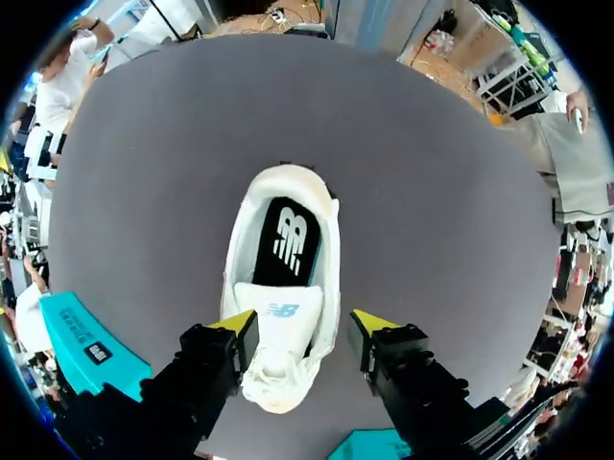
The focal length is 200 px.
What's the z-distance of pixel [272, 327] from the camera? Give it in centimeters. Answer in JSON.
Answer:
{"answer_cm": 14.5}
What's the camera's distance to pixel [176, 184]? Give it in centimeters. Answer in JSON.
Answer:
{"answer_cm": 23.3}
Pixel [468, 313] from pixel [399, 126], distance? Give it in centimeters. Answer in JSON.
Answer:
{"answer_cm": 31.3}
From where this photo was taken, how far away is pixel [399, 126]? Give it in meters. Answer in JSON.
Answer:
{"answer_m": 0.226}
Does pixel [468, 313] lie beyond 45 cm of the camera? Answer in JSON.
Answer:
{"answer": false}
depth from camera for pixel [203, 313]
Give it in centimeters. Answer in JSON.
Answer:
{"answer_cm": 23.8}
